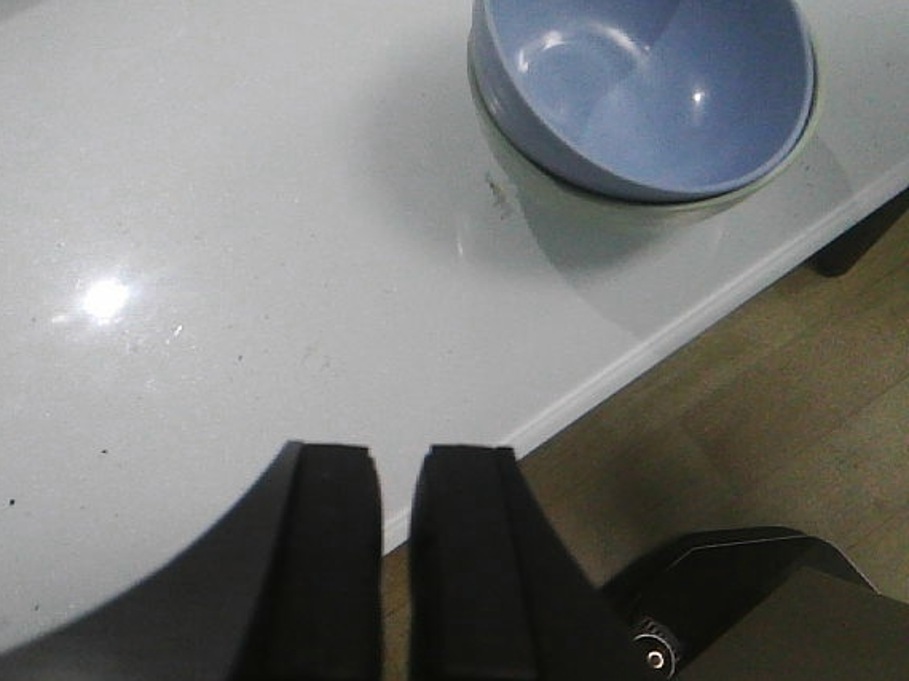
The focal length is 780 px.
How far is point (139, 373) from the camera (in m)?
0.316
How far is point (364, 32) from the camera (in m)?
0.376
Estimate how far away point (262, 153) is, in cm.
35.3
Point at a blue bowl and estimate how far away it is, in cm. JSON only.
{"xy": [648, 88], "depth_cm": 33.5}
